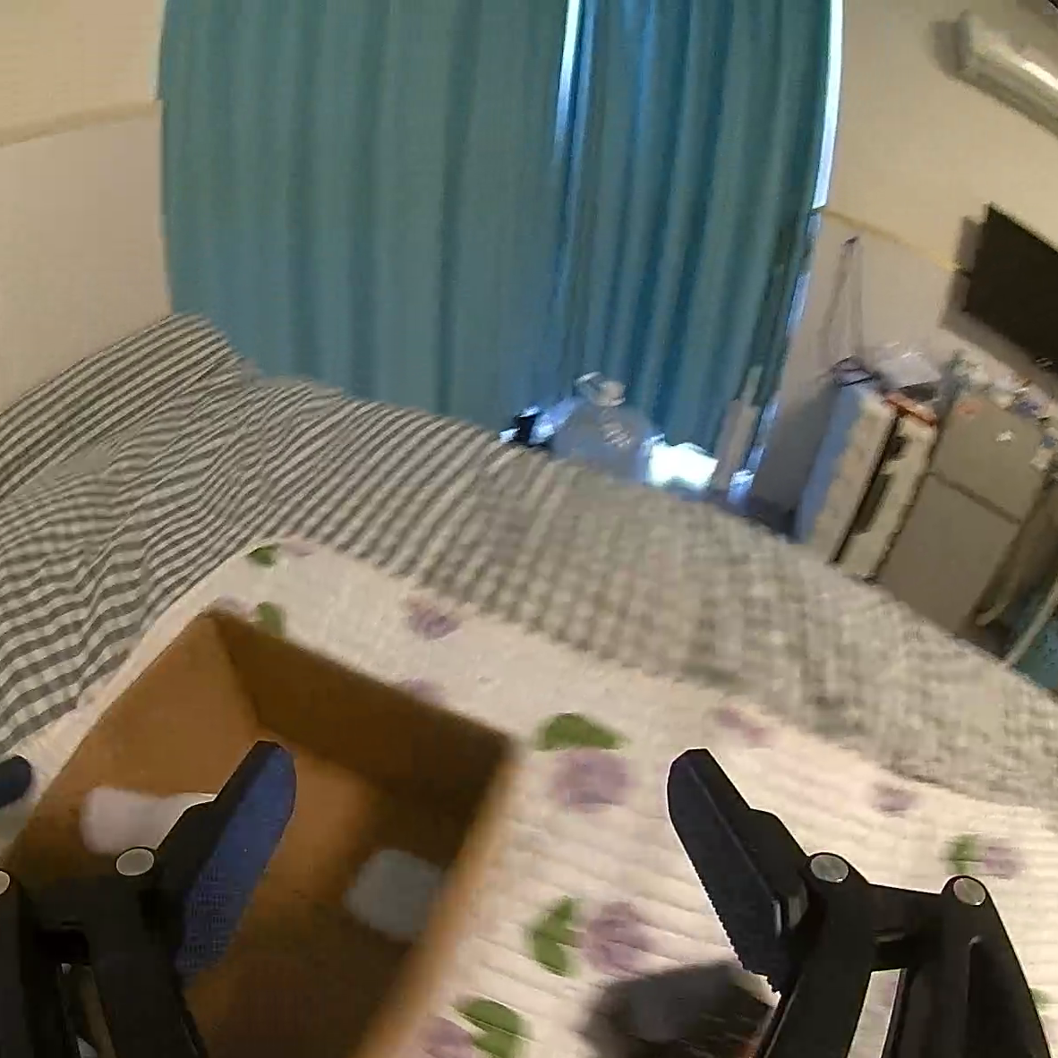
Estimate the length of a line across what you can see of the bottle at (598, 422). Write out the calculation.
Real size ≈ 24.1 cm
Edge pixels: (570, 412), (650, 442)
Size in pixels = √((650 − 570)² + (442 − 412)²) = 85 px
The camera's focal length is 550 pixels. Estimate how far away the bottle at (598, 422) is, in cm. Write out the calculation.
Depth = focal length × real size ÷ size in pixels = 550 × 24.1 ÷ 85 = 155.9 cm
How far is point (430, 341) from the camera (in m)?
1.428
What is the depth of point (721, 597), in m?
0.396
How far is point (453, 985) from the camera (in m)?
0.233
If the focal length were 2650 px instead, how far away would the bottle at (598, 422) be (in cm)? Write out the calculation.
Depth = focal length × real size ÷ size in pixels = 2650 × 24.1 ÷ 85 = 751.4 cm
